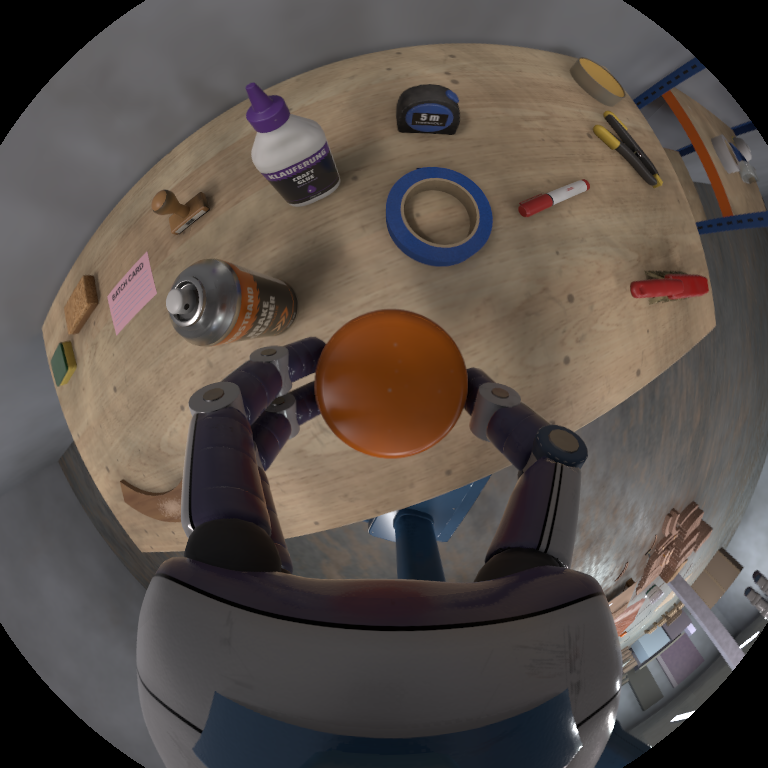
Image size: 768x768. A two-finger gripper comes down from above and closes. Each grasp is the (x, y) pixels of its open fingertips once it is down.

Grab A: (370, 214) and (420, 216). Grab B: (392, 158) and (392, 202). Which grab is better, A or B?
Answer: A

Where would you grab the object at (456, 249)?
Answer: [[457, 228], [491, 247]]

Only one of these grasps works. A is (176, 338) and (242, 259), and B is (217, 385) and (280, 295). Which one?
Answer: A

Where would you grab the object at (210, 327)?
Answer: [[190, 258], [229, 347]]

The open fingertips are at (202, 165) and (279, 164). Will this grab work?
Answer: No

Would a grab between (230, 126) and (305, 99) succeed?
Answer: Yes

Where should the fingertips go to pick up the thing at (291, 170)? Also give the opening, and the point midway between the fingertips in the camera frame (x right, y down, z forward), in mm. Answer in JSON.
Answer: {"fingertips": [[242, 133], [291, 92]], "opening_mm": 47, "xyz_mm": [-81, -189, 108]}

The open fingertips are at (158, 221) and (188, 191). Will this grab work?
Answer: Yes

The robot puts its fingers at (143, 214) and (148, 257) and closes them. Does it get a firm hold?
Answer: No

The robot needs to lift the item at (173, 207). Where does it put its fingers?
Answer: [[167, 229], [179, 184]]

